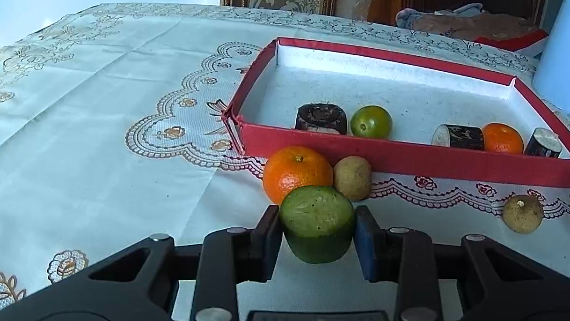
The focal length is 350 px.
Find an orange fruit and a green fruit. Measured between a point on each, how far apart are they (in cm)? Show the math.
Orange fruit: pixel (293, 167), depth ~ 20.5 cm
Green fruit: pixel (317, 218), depth ~ 13.6 cm
Gap in the image plane ~ 1.9 cm
Depth gap = 20.5 - 13.6 = 6.9 cm
Total distance = sqrt(gap in the image plane**2 + depth gap**2) = sqrt(1.9**2 + 6.9**2) = 7.2 cm
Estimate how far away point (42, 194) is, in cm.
18.2
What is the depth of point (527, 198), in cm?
21.4
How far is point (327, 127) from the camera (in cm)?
26.7
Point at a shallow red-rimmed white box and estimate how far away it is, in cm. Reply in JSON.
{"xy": [423, 93], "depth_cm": 39.1}
